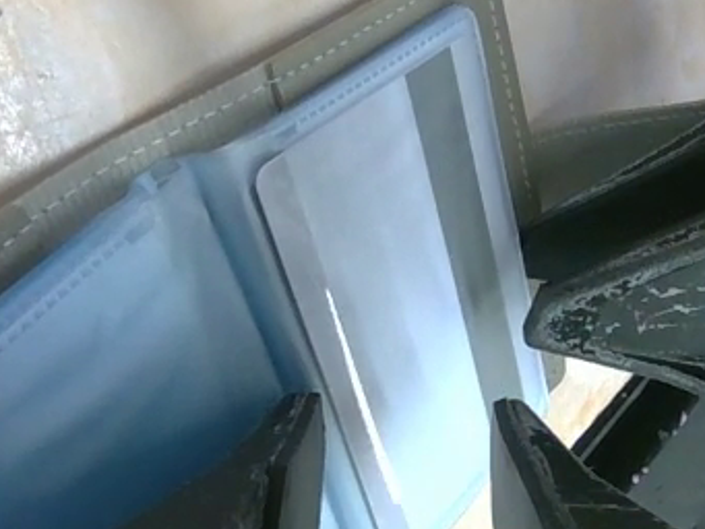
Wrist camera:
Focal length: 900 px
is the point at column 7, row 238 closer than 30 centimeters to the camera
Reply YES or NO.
YES
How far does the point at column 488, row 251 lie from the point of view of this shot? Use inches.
Somewhere near 7 inches.
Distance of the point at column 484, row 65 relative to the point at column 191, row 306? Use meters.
Approximately 0.08 meters.
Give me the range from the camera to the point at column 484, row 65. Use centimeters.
It's 17 centimeters away.
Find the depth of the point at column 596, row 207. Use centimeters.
Approximately 18 centimeters.
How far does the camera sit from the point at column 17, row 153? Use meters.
The camera is 0.12 meters from the point at column 17, row 153.
